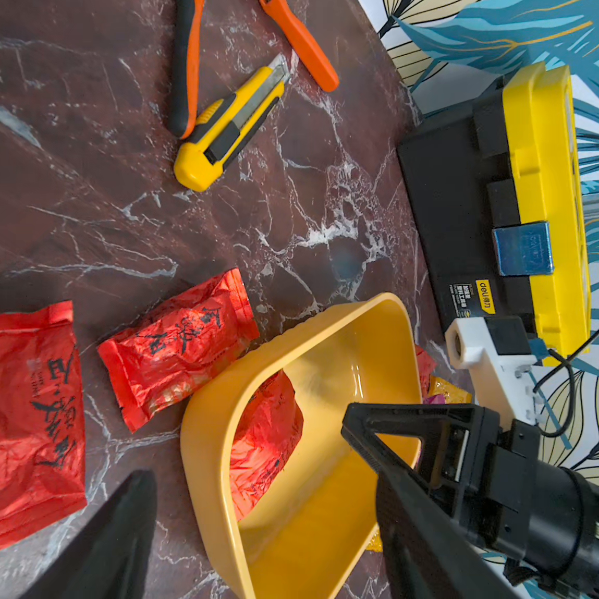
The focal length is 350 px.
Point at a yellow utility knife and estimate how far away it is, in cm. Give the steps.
Pixel: (230, 122)
Endpoints: (211, 104), (252, 135)
Span in the image = sqrt((252 - 211)^2 + (135 - 104)^2) = 51 px
True span ≈ 3.6 cm
Distance from the camera = focal length * true span / span in the image = 350 * 3.6 / 51 = 24.7 cm
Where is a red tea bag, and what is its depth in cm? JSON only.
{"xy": [7, 467], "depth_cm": 14.6}
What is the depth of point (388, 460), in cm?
22.7
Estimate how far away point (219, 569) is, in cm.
20.6
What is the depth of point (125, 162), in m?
0.218
